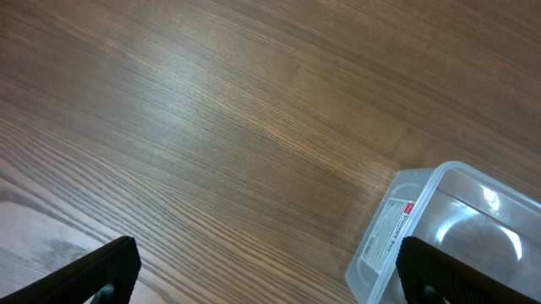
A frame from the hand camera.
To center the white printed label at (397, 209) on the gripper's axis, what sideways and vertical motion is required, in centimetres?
14.2 cm right, then 12.0 cm down.
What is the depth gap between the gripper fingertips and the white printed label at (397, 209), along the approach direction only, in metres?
~0.176 m.
